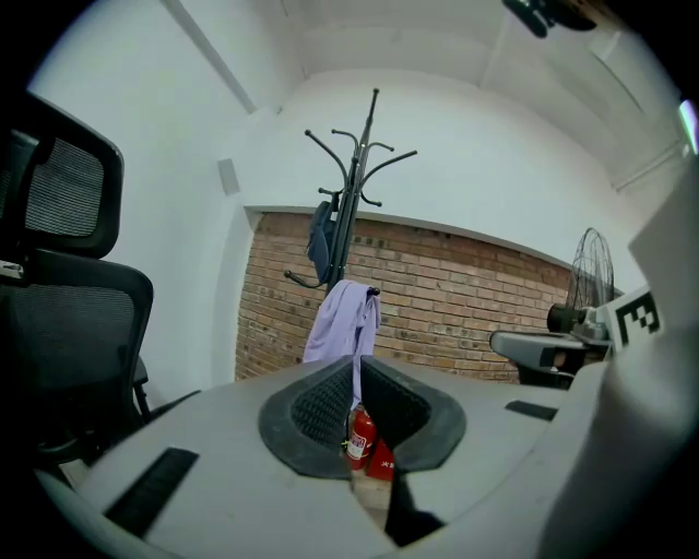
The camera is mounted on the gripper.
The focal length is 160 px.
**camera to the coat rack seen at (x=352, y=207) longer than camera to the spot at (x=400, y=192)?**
nope

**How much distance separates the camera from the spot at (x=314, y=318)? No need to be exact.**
902 mm

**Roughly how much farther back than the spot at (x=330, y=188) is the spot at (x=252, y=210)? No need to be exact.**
128 mm

